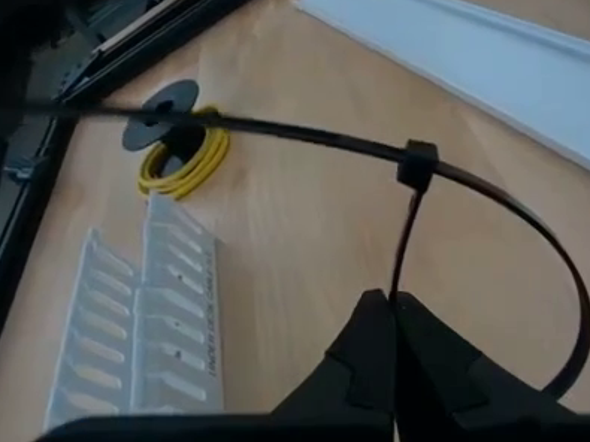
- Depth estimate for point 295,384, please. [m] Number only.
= 0.201
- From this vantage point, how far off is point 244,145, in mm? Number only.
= 336
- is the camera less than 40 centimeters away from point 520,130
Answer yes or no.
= Yes
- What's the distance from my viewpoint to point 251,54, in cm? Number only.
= 41.8
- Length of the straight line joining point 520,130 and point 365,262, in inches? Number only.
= 3.7
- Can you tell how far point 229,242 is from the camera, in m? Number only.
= 0.283
